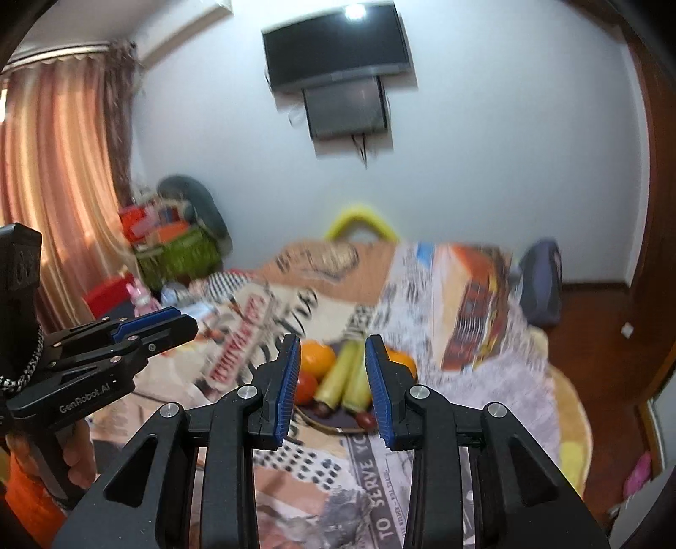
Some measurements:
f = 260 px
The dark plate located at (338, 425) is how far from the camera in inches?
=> approximately 11.7 in
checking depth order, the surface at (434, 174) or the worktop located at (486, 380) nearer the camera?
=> the worktop located at (486, 380)
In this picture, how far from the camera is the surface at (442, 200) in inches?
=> approximately 48.8 in
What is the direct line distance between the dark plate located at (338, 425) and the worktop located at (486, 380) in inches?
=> approximately 9.1 in
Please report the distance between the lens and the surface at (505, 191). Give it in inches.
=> approximately 43.4 in
